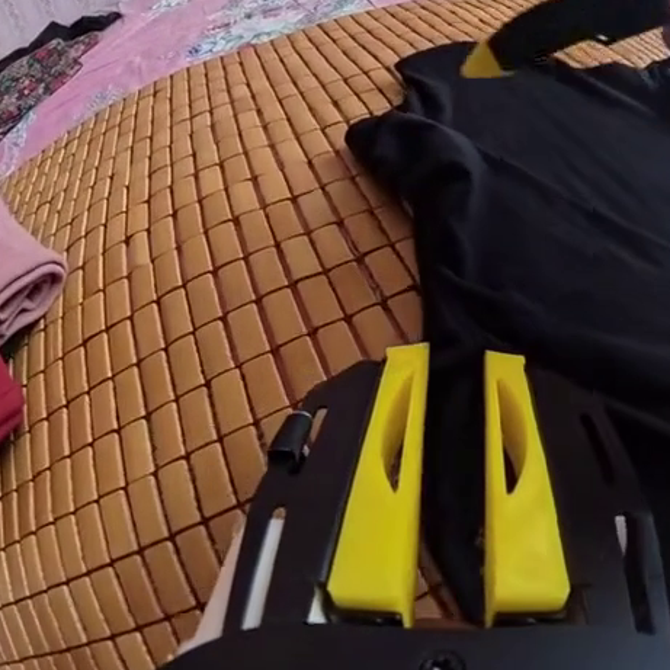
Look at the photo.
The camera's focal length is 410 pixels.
Of point 660,141 and point 442,77, which has the smaller depth?
I'd say point 660,141.
Compare the depth of point 336,98 and point 570,208; which is closer to the camera?
Point 570,208, I think.
Pick the nearer of point 587,227 and point 330,69.
I'd say point 587,227.
How long would a straight line from point 442,77 to point 103,461 be?
Approximately 39.0 cm.
How far away from the viewer does point 103,461 sit?
Looks like 22.8 cm.
Say how far point 587,227 is from point 336,98.
It comes to 25.5 cm.
